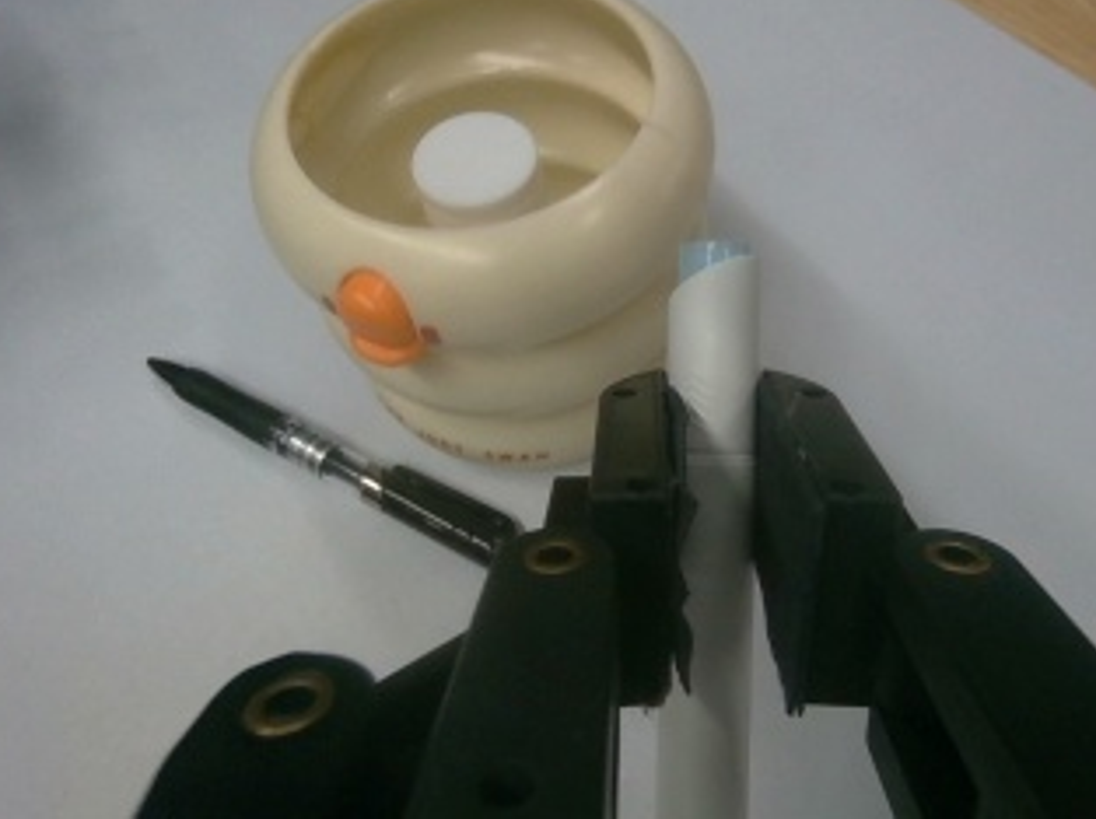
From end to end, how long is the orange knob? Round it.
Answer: around 0.02m
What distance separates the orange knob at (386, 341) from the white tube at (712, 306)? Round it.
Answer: around 0.08m
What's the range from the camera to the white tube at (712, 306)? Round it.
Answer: around 0.09m
